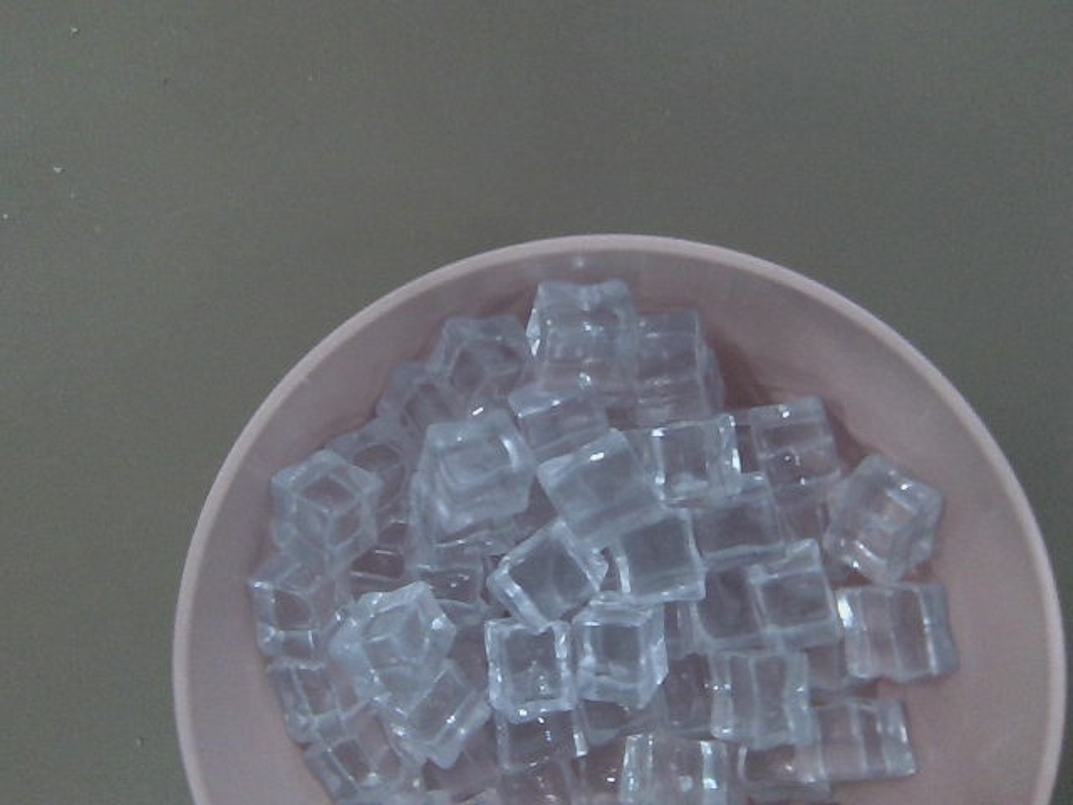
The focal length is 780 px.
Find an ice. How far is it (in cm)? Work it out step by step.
Pixel: (884, 519)
Edge pixels: (838, 495), (932, 551)
Apparent size = sqrt((932 - 838)**2 + (551 - 495)**2) = 109 px
Actual size ~ 2.8 cm
Distance from the camera = focal length * actual size / apparent size = 780 * 2.8 / 109 = 20.0 cm
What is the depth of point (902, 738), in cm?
21.2
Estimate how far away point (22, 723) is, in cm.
28.0
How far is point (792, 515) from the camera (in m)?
0.215
